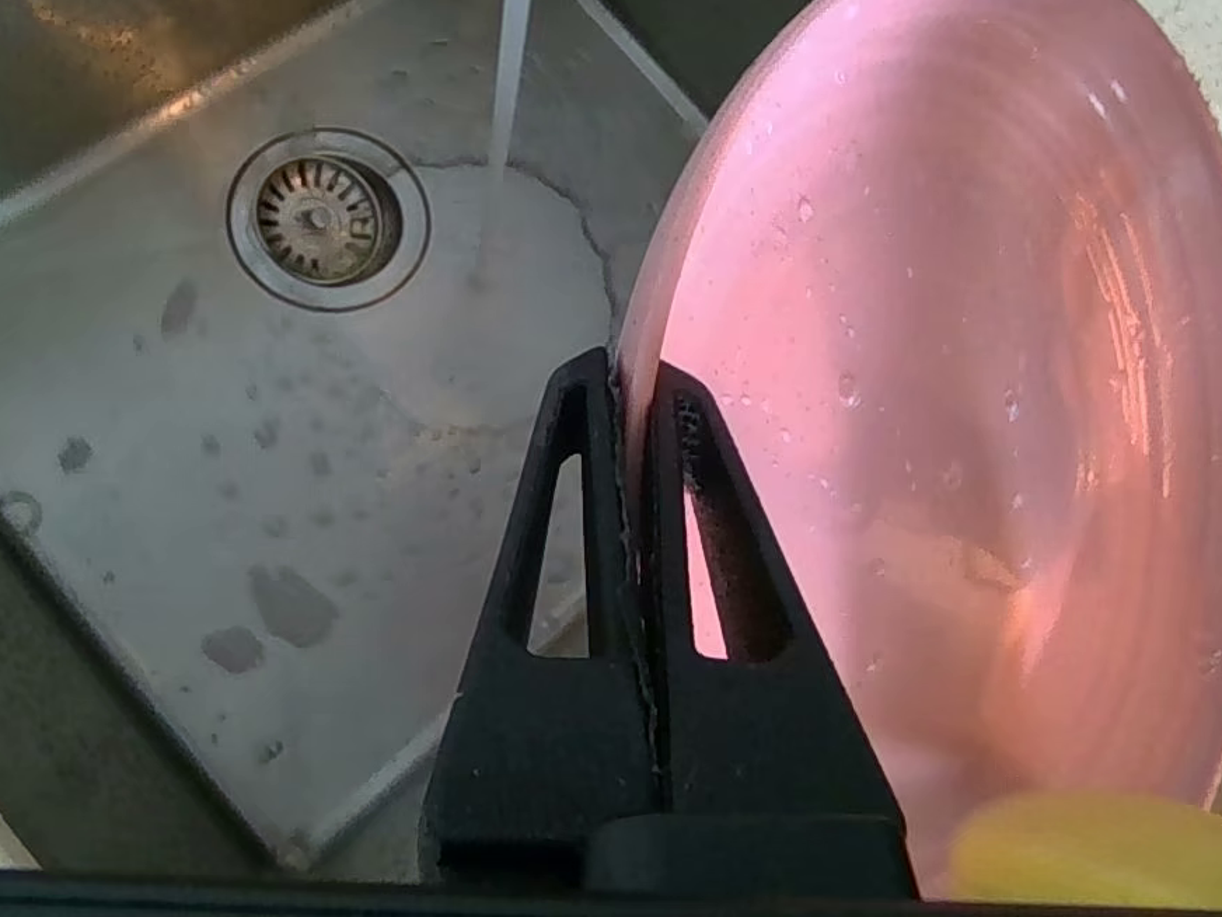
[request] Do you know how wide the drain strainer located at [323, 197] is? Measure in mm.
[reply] 116
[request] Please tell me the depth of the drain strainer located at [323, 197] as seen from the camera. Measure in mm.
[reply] 550
